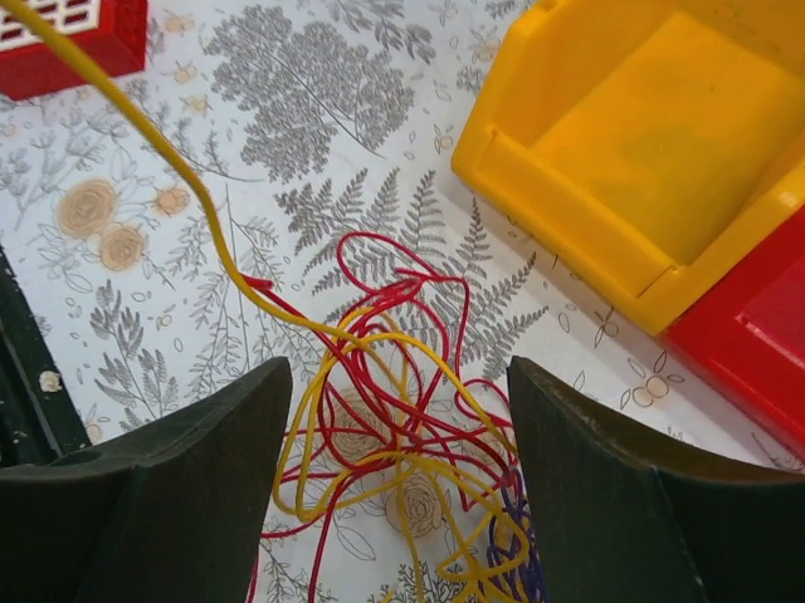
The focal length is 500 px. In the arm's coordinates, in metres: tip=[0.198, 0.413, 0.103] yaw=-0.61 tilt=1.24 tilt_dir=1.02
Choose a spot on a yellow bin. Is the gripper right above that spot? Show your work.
Yellow bin: at (635, 128)
Going straight down, the gripper lands at: (427, 412)
Gap right in the picture ≈ 0.111 m
Gap up in the picture ≈ 0.142 m
Picture right, in the arm's axes = (cos(yaw), sin(yaw)) = (cos(-0.61), sin(-0.61)) = (0.820, -0.573)
Picture up, in the arm's axes = (-sin(yaw), cos(yaw)) = (0.573, 0.820)
Move = gap right × picture right + gap up × picture up = 0.111 × (0.820, -0.573) + 0.142 × (0.573, 0.820) = (0.172, 0.053) m
Goal = tip + move = (0.198, 0.413) + (0.172, 0.053) = (0.370, 0.466) m
Distance to move = √(0.172² + 0.053²) = 0.180 m
Lined up (within 0.02 m)? 0.180 ≥ 0.02, so no
